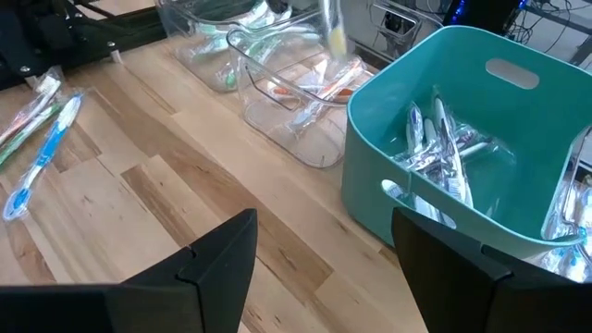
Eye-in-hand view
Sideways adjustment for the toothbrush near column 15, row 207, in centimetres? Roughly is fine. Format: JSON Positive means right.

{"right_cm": -28}

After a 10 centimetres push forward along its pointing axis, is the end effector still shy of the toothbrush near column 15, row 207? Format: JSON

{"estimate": true}

